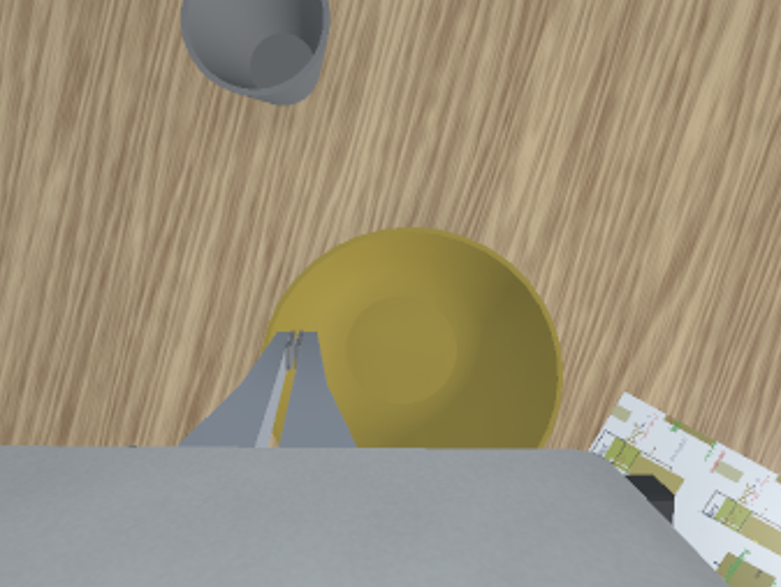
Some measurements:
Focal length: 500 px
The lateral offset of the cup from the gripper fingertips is 3 cm to the left.
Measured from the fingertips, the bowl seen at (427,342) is 19 cm away.
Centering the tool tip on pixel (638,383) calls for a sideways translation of 21 cm to the right.
